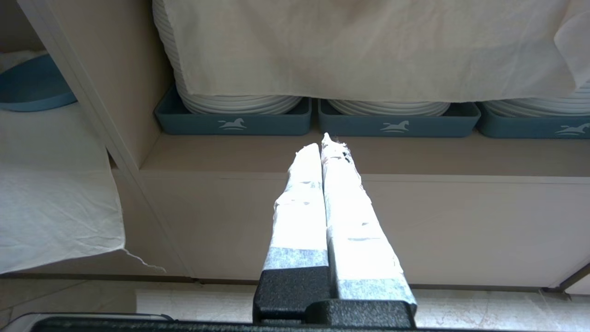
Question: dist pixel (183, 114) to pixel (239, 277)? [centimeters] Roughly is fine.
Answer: around 37 centimeters

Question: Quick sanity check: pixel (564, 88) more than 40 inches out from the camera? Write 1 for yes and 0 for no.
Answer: 0

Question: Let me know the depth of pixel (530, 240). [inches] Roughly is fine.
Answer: around 21 inches

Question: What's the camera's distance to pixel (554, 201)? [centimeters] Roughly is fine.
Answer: around 45 centimeters

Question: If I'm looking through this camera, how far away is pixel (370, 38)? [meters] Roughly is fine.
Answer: around 0.37 meters

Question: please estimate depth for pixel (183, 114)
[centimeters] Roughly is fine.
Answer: around 51 centimeters

